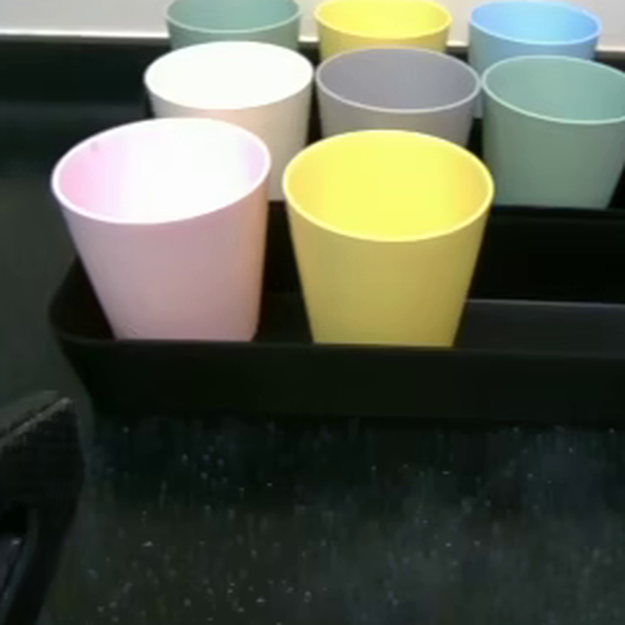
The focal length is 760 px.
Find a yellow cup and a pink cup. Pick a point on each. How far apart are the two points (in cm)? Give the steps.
Yellow cup: pixel (386, 187), depth ≈ 30.2 cm
Pink cup: pixel (161, 182), depth ≈ 30.2 cm
Difference across the image ≈ 9.0 cm
Depth difference = 30.2 - 30.2 = 0.0 cm
Straight-line distance = √(difference across the image² + depth difference²) = √(9.0² + 0.0²) = 9.0 cm
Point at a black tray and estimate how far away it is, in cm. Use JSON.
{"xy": [558, 314], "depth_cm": 34.8}
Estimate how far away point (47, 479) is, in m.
0.090
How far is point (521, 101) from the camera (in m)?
0.376
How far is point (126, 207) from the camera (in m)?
0.295
